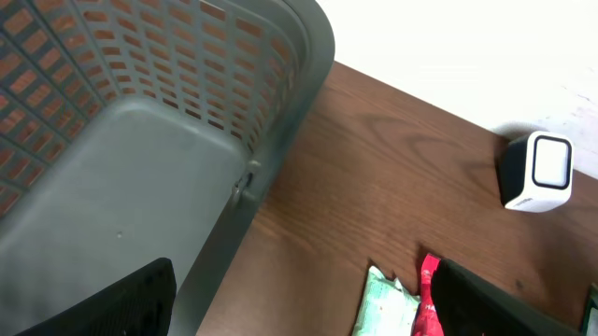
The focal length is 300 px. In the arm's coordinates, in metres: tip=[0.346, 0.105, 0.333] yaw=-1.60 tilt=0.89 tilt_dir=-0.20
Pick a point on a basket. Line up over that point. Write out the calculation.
Basket: pixel (313, 56)
Where the gripper would land: (245, 294)
Error right in the picture ≈ 0.022 m
Error up in the picture ≈ 0.155 m
Picture right, in the arm's axes = (cos(yaw), sin(yaw)) = (cos(-1.60), sin(-1.60)) = (-0.029, -1.000)
Picture up, in the arm's axes = (-sin(yaw), cos(yaw)) = (1.000, -0.029)
Move = error right × picture right + error up × picture up = 0.022 × (-0.029, -1.000) + 0.155 × (1.000, -0.029) = (0.154, -0.026) m
Goal = tip + move = (0.346, 0.105) + (0.154, -0.026) = (0.500, 0.079) m
Distance to move = √(0.154² + (-0.026)²) = 0.156 m
Lined up before moving (within 0.02 m)? 0.156 ≥ 0.02, so no
